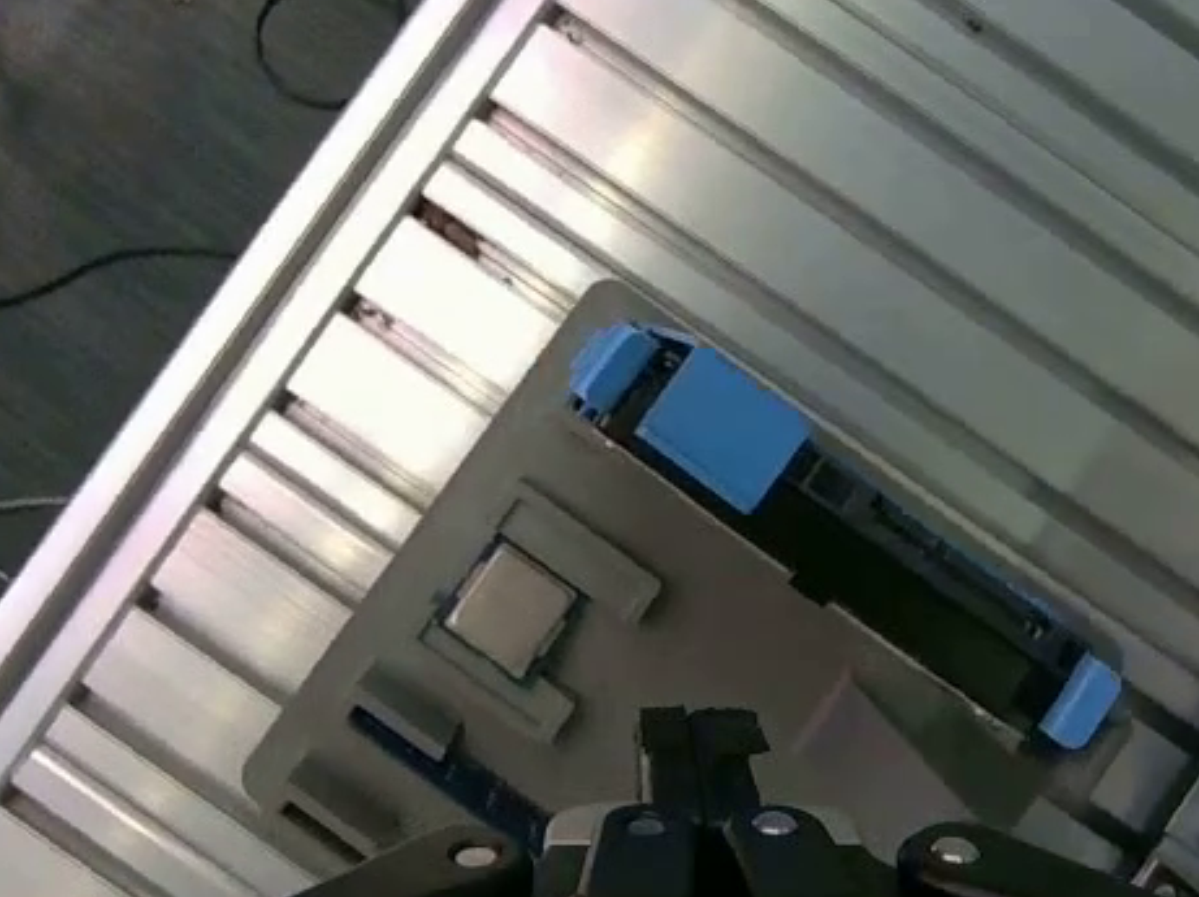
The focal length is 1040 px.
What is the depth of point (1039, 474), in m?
0.349
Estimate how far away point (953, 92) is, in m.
0.354
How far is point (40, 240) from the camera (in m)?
1.186
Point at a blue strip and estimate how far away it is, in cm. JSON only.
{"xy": [1091, 687], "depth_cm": 18.2}
